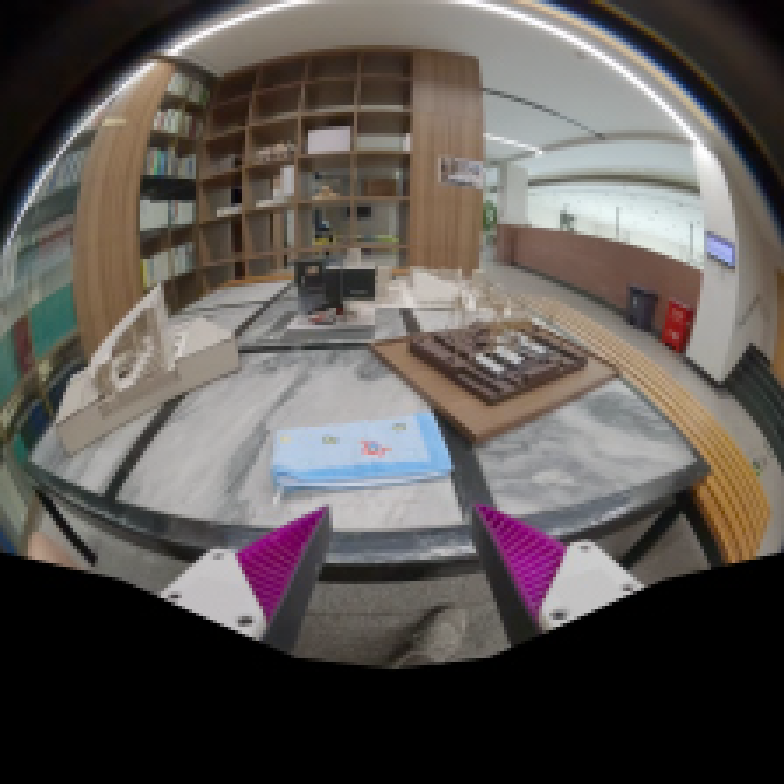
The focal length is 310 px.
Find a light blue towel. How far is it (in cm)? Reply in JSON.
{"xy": [404, 449], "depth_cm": 44.5}
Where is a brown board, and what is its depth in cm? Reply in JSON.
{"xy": [470, 418], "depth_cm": 52.9}
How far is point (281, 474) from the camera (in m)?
0.380
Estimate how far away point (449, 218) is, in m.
2.538
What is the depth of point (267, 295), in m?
1.438
